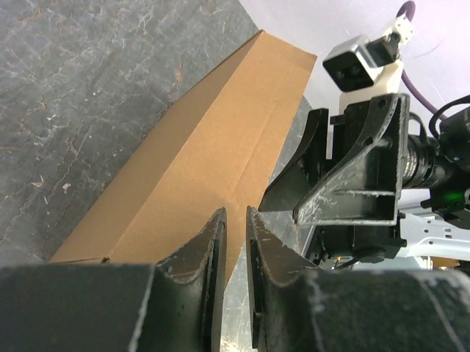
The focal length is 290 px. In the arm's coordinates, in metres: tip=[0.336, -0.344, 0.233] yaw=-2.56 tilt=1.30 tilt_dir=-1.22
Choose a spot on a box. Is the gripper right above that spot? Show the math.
Box: at (208, 158)
Where the gripper would land: (222, 217)
Error right in the picture: about -0.005 m
Error up in the picture: about 0.037 m
Picture right, in the arm's axes = (cos(yaw), sin(yaw)) = (cos(-2.56), sin(-2.56)) = (-0.836, -0.549)
Picture up, in the arm's axes = (-sin(yaw), cos(yaw)) = (0.549, -0.836)
Move = error right * picture right + error up * picture up = -0.005 * (-0.836, -0.549) + 0.037 * (0.549, -0.836) = (0.024, -0.028) m
Goal = tip + move = (0.336, -0.344) + (0.024, -0.028) = (0.360, -0.372) m
Distance to move = sqrt(0.024^2 + (-0.028)^2) = 0.037 m
Lined up (within 0.02 m)? 0.037 >= 0.02, so no
